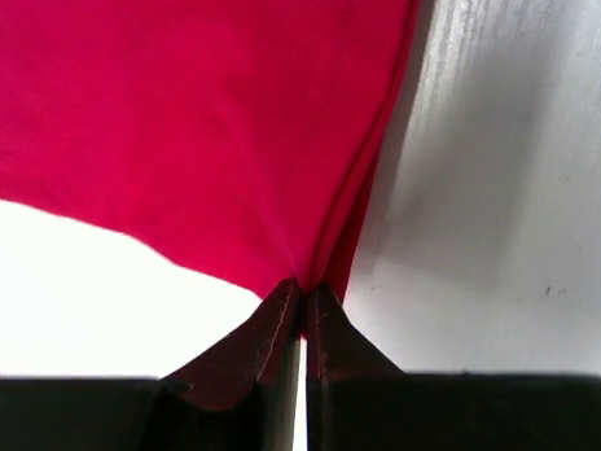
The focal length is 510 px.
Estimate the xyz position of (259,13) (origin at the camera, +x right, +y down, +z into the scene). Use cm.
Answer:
(-1.1, -5.9, 14.1)

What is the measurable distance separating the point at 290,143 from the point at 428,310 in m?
0.069

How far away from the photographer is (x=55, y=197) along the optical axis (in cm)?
22.0

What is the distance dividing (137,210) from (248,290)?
5.3cm

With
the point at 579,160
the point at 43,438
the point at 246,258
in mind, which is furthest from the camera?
the point at 246,258

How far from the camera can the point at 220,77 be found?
15.6cm

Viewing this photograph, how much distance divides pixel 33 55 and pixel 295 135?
108 millimetres

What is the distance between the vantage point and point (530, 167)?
127 mm

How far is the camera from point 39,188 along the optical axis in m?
0.222

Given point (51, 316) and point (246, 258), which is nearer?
point (246, 258)

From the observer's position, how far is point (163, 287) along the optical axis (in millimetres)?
220

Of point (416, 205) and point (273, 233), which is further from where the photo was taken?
point (273, 233)

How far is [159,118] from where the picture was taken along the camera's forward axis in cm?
17.5

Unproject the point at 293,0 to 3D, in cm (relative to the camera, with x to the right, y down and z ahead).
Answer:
(-0.2, -6.0, 13.5)

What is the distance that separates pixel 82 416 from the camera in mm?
33

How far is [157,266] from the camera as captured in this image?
216 mm

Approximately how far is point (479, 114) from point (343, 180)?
0.042m
